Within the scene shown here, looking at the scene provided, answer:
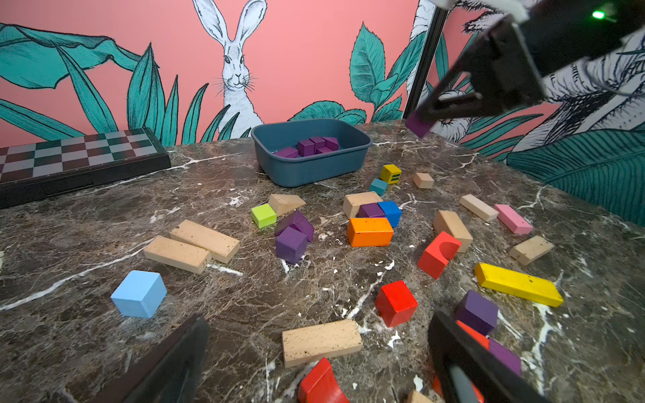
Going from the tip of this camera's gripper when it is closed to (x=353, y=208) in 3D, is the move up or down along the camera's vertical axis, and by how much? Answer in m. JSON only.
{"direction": "up", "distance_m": 0.032}

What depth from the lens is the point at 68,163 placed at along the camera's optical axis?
1.189 ft

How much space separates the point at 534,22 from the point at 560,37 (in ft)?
0.072

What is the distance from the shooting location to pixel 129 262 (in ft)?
0.888

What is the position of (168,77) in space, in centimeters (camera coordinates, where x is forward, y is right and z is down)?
(47.8, -31.4, -23.4)

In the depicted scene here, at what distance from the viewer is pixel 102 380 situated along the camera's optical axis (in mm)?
184

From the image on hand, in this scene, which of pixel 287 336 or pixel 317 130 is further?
pixel 317 130

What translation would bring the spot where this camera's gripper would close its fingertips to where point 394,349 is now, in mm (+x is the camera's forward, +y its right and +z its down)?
(131, 78, 94)

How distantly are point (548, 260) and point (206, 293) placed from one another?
49.2 centimetres

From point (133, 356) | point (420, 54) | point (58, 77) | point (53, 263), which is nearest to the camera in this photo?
point (133, 356)

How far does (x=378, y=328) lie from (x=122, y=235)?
0.340m

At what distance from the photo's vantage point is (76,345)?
200 mm

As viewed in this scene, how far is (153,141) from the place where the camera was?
17.54 inches

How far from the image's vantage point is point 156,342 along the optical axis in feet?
0.685

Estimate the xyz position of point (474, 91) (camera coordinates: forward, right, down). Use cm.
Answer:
(21.0, 14.7, -9.0)

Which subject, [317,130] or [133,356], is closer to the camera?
[133,356]

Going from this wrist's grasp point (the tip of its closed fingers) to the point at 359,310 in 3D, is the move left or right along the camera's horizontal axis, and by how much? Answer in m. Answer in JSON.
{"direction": "right", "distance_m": 0.048}

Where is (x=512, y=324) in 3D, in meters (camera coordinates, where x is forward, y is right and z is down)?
(0.261, 0.227, 0.140)

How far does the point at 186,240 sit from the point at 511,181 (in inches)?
27.29

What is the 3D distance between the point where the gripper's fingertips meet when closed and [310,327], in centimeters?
14.4

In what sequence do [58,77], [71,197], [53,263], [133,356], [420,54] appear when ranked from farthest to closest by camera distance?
[420,54] → [58,77] → [71,197] → [53,263] → [133,356]

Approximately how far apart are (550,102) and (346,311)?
0.732 meters

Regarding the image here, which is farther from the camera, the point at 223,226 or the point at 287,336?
the point at 223,226

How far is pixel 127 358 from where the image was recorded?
0.646 feet

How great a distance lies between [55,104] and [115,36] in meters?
0.163

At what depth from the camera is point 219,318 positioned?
231 millimetres

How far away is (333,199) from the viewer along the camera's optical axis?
1.359ft
